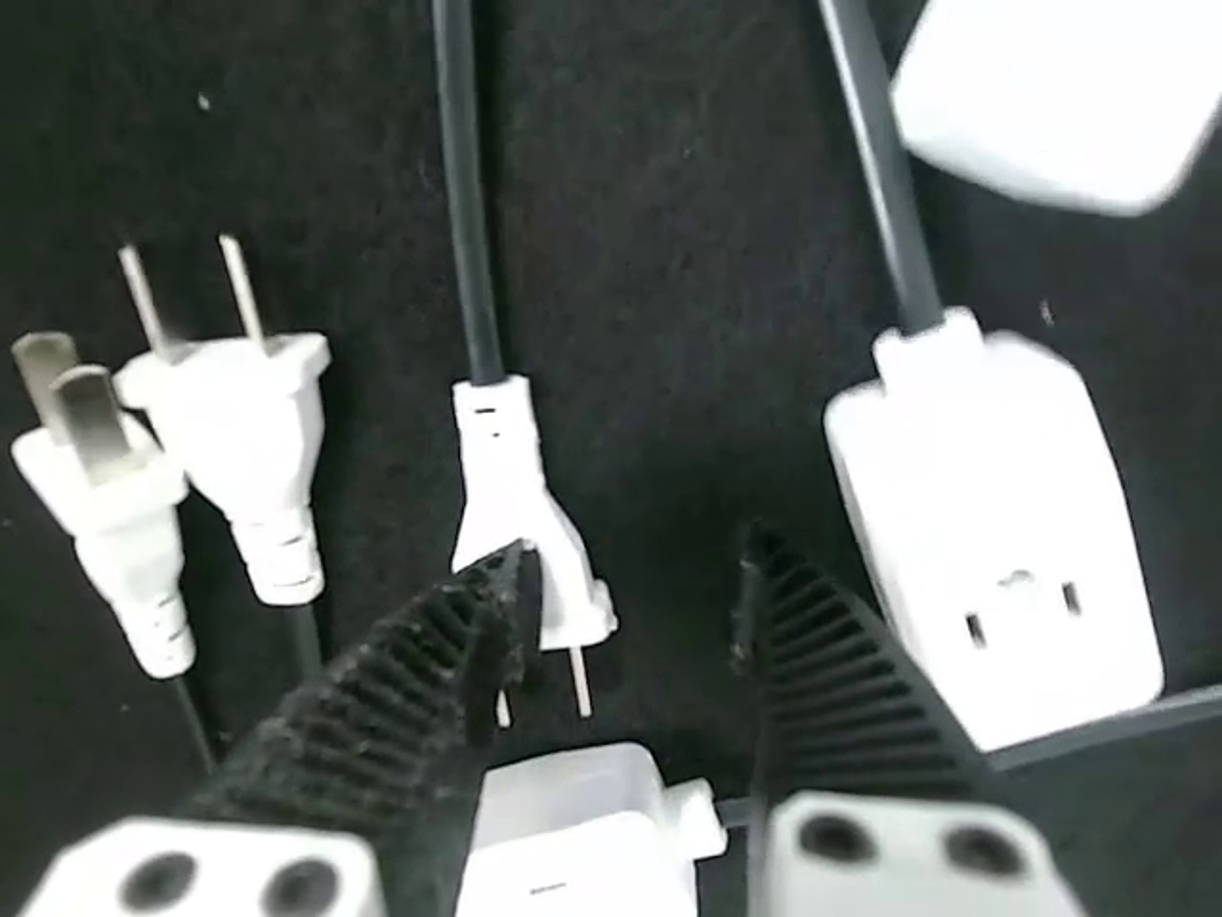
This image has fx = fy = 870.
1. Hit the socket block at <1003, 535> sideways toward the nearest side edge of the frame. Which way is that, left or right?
right
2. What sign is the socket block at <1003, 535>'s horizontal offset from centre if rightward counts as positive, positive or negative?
positive
